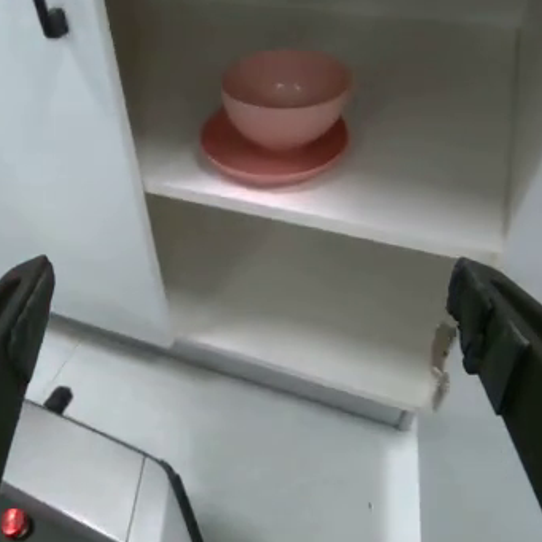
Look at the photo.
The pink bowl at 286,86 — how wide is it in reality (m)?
Around 0.124 metres across.

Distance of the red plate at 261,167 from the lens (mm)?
I'd estimate 542 millimetres.

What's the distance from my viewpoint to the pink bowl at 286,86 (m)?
It's 0.596 metres away.

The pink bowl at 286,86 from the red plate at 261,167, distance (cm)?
They're about 12.5 centimetres apart.

